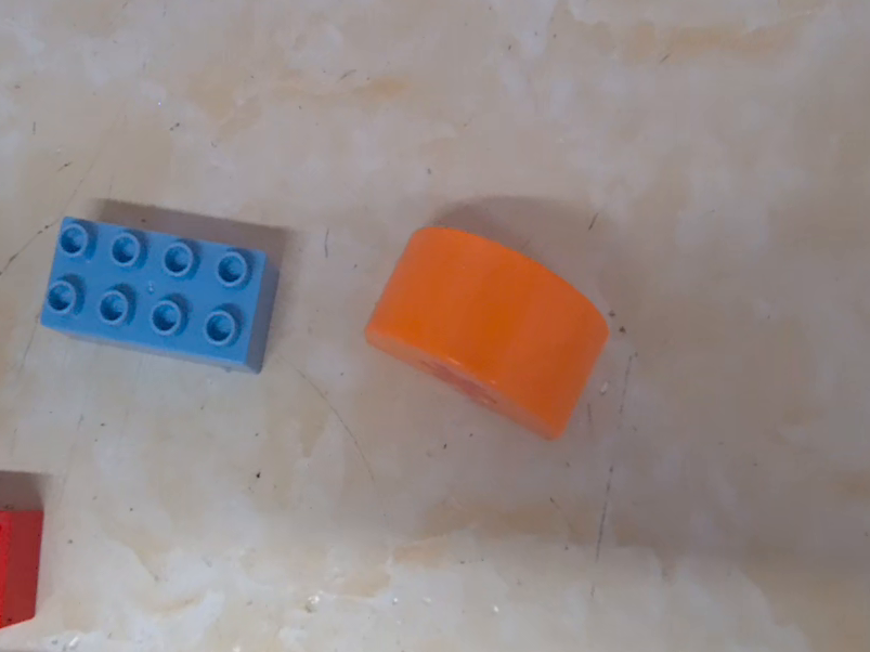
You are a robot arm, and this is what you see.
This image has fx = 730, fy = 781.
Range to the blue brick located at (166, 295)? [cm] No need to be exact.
22 centimeters
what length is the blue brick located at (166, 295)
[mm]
68 millimeters
